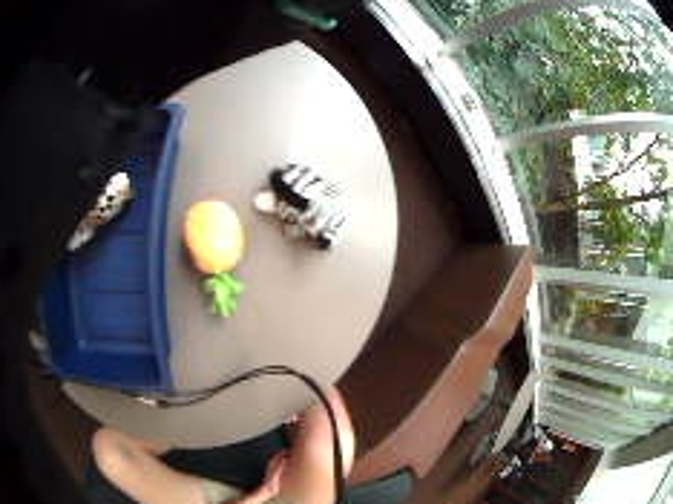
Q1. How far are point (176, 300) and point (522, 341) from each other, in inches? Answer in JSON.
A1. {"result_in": 118.6}

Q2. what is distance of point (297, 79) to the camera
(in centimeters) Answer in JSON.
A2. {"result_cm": 38.0}

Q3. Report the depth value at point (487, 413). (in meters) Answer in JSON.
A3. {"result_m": 1.833}

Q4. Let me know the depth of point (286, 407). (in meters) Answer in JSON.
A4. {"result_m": 0.392}

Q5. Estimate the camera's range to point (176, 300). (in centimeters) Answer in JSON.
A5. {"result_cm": 31.3}

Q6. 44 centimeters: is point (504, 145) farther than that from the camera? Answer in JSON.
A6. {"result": true}

